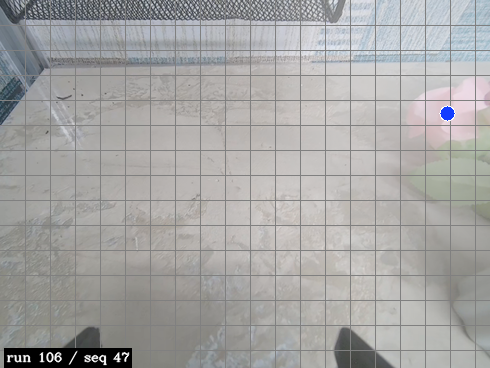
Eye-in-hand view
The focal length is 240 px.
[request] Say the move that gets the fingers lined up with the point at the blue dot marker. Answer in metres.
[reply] Right: 0.171m, up: 0.065m.
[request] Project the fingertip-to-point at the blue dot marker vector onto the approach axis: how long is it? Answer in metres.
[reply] Roughly 0.127m.
